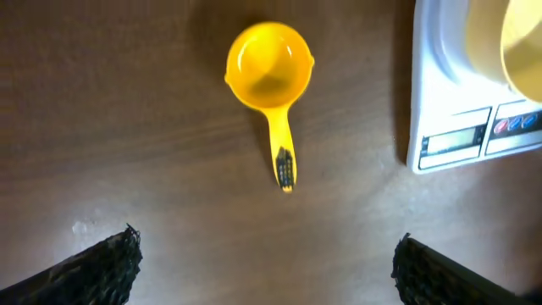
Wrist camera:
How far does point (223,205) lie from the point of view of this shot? Close to 279mm.
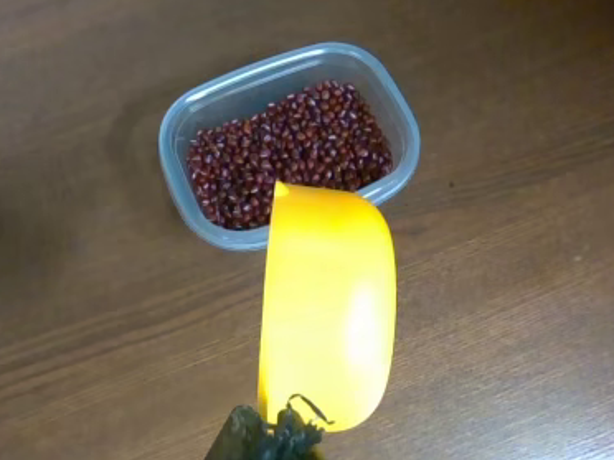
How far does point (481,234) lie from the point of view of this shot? Close to 409mm.
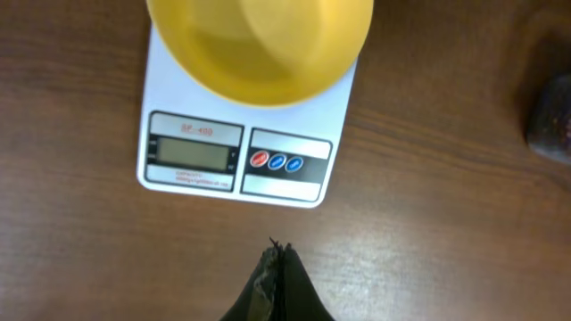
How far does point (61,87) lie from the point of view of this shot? Close to 211mm.
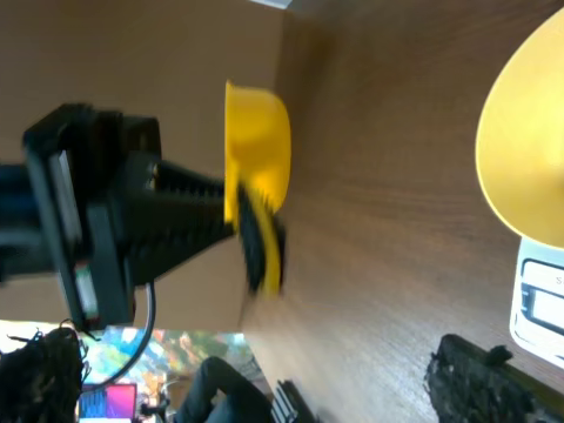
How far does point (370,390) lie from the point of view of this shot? Close to 441mm.
